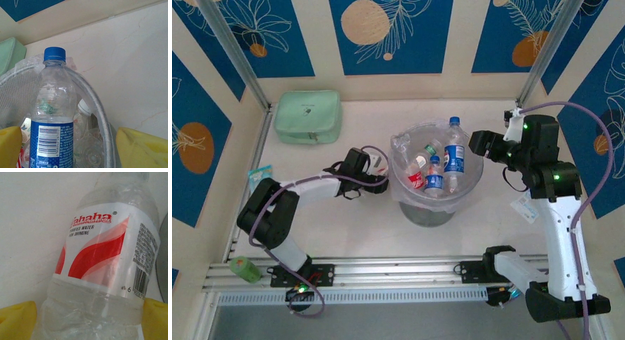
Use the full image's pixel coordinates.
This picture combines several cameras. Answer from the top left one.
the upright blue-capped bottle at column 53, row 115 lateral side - left
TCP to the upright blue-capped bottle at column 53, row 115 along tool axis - 5.7 cm
